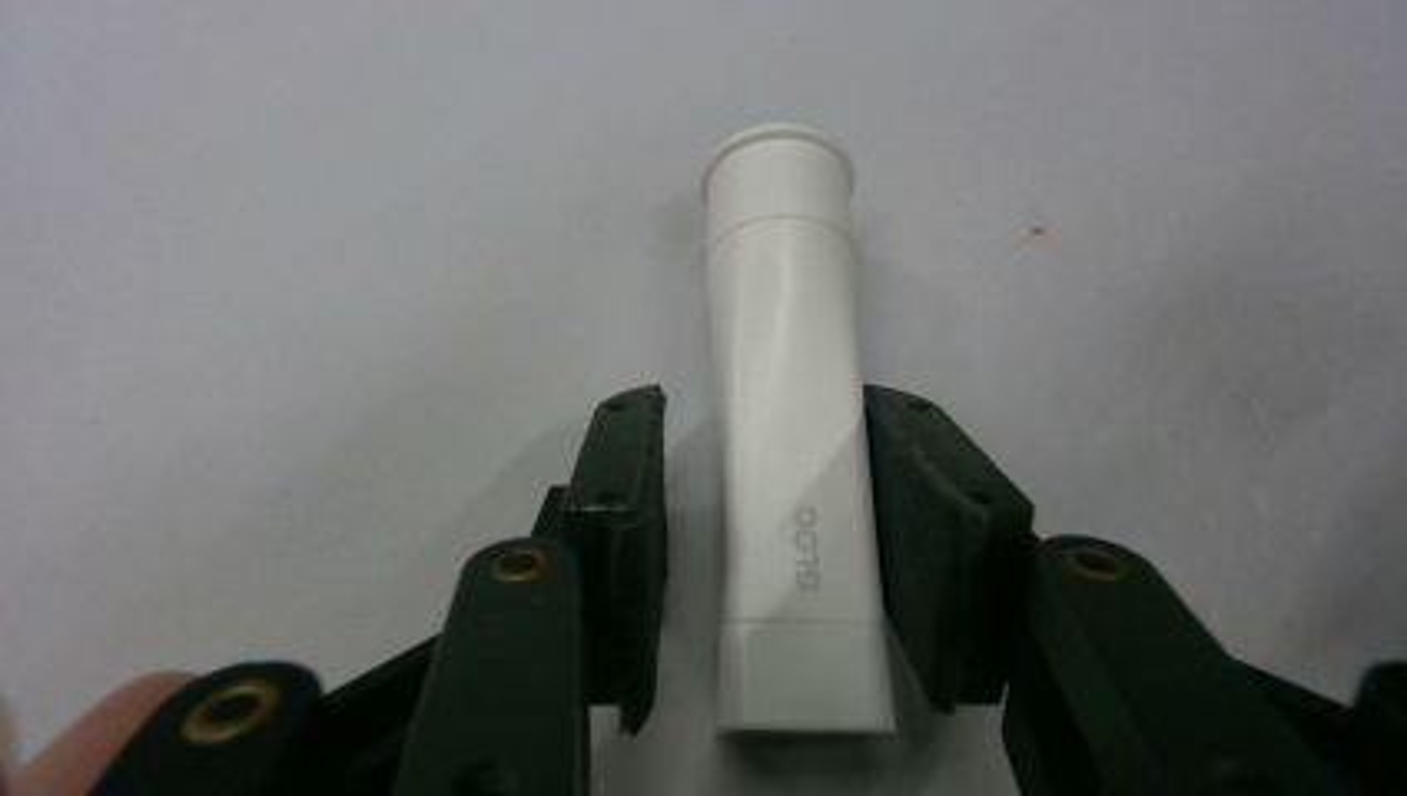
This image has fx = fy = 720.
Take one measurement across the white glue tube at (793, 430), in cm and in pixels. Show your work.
Actual size ≈ 1.6 cm
Endpoints: (725, 432), (865, 428)
Size in the image = √((865 - 725)² + (432 - 428)²) = 140 px
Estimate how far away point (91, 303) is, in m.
0.133
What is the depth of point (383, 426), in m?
0.122
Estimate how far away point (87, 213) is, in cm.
14.3
